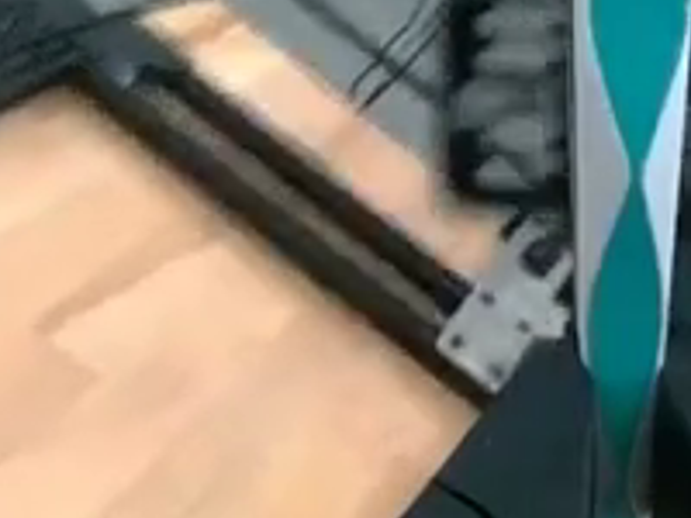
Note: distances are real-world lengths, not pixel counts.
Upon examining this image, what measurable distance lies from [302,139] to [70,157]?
0.535 ft

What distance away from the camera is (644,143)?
81 millimetres

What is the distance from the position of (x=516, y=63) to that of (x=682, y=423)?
0.19 m

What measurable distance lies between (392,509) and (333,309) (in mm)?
133

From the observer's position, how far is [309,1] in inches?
100.11

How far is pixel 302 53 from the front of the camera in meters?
2.39

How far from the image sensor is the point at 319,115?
2.622 ft

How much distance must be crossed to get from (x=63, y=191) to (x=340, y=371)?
184mm

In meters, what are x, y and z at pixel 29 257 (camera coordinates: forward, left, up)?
(0.605, 0.160, 0.002)

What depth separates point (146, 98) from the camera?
0.71 metres

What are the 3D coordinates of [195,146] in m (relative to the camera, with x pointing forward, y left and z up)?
(0.700, 0.089, 0.070)

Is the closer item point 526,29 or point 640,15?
point 640,15

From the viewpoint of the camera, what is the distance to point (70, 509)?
520mm

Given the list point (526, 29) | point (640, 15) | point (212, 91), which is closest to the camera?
point (640, 15)

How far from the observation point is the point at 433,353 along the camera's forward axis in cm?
67.5

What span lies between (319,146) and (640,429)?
68.7 cm

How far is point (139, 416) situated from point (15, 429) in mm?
60

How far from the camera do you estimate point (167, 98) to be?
72.2 centimetres

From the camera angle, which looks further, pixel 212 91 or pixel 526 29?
pixel 212 91

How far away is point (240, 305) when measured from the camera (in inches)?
25.53

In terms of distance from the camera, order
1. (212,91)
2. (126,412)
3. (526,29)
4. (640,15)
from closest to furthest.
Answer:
1. (640,15)
2. (526,29)
3. (126,412)
4. (212,91)

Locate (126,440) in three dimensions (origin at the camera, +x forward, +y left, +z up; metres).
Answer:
(0.556, 0.101, -0.085)
